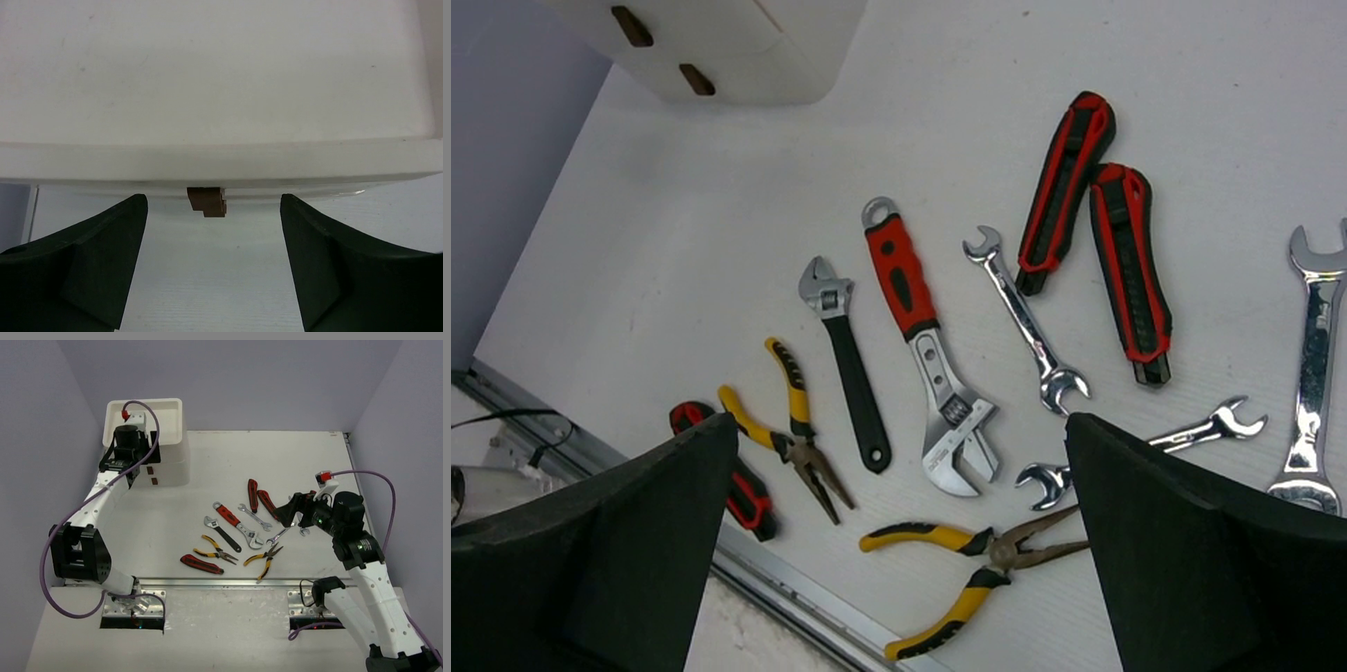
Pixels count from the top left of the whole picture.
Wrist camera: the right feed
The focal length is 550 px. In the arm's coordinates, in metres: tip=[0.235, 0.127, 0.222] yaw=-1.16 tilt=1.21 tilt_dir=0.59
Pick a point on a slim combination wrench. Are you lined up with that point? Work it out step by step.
Slim combination wrench: at (1025, 319)
Where the gripper would land, going straight down: (1058, 482)
Offset right in the picture ≈ -0.012 m
Offset up in the picture ≈ 0.111 m
Picture right, in the arm's axes = (cos(yaw), sin(yaw)) = (cos(-1.16), sin(-1.16)) = (0.399, -0.917)
Picture up, in the arm's axes = (-sin(yaw), cos(yaw)) = (0.917, 0.399)
Move = offset right * picture right + offset up * picture up = -0.012 * (0.399, -0.917) + 0.111 * (0.917, 0.399) = (0.097, 0.055) m
New position = tip + move = (0.235, 0.127) + (0.097, 0.055) = (0.332, 0.182) m
Distance to move = sqrt(0.097^2 + 0.055^2) = 0.112 m
Lined up (within 0.02 m)? 0.112 >= 0.02, so no
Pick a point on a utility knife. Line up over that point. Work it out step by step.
Utility knife: at (1129, 266)
Where the gripper would land, going straight down: (1058, 482)
Offset right in the picture ≈ 0.061 m
Offset up in the picture ≈ 0.130 m
Picture right, in the arm's axes = (cos(yaw), sin(yaw)) = (cos(-1.16), sin(-1.16)) = (0.399, -0.917)
Picture up, in the arm's axes = (-sin(yaw), cos(yaw)) = (0.917, 0.399)
Move = offset right * picture right + offset up * picture up = 0.061 * (0.399, -0.917) + 0.130 * (0.917, 0.399) = (0.144, -0.004) m
New position = tip + move = (0.235, 0.127) + (0.144, -0.004) = (0.379, 0.123) m
Distance to move = sqrt(0.144^2 + (-0.004)^2) = 0.144 m
Already lined up (within 0.02 m)? 0.144 >= 0.02, so no
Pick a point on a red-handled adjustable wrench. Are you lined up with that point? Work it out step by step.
Red-handled adjustable wrench: at (899, 285)
Where the gripper would land, going straight down: (1058, 482)
Offset right in the picture ≈ -0.102 m
Offset up in the picture ≈ 0.150 m
Picture right, in the arm's axes = (cos(yaw), sin(yaw)) = (cos(-1.16), sin(-1.16)) = (0.399, -0.917)
Picture up, in the arm's axes = (-sin(yaw), cos(yaw)) = (0.917, 0.399)
Move = offset right * picture right + offset up * picture up = -0.102 * (0.399, -0.917) + 0.150 * (0.917, 0.399) = (0.097, 0.153) m
New position = tip + move = (0.235, 0.127) + (0.097, 0.153) = (0.332, 0.280) m
Distance to move = sqrt(0.097^2 + 0.153^2) = 0.181 m
Lined up (within 0.02 m)? 0.181 >= 0.02, so no
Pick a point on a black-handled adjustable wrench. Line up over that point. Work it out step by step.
Black-handled adjustable wrench: at (848, 367)
Where the gripper would land, going straight down: (1058, 482)
Offset right in the picture ≈ -0.151 m
Offset up in the picture ≈ 0.094 m
Picture right, in the arm's axes = (cos(yaw), sin(yaw)) = (cos(-1.16), sin(-1.16)) = (0.399, -0.917)
Picture up, in the arm's axes = (-sin(yaw), cos(yaw)) = (0.917, 0.399)
Move = offset right * picture right + offset up * picture up = -0.151 * (0.399, -0.917) + 0.094 * (0.917, 0.399) = (0.026, 0.176) m
New position = tip + move = (0.235, 0.127) + (0.026, 0.176) = (0.261, 0.303) m
Distance to move = sqrt(0.026^2 + 0.176^2) = 0.178 m
Already lined up (within 0.02 m)? 0.178 >= 0.02, so no
